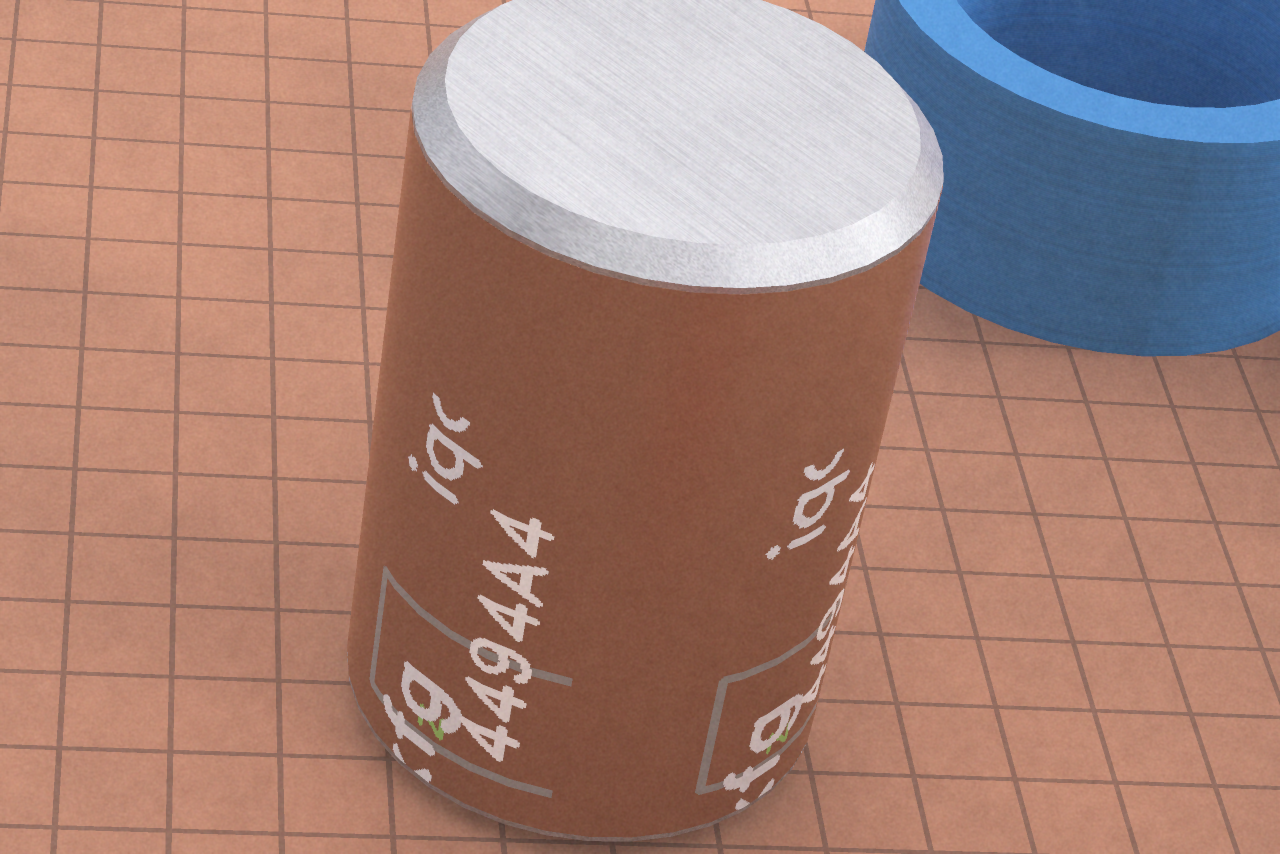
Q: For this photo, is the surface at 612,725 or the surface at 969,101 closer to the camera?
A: The surface at 612,725.
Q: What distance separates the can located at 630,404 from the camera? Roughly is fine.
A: 428 millimeters.
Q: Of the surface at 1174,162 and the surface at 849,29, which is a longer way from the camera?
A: The surface at 849,29.
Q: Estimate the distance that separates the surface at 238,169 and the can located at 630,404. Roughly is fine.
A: 201 millimeters.
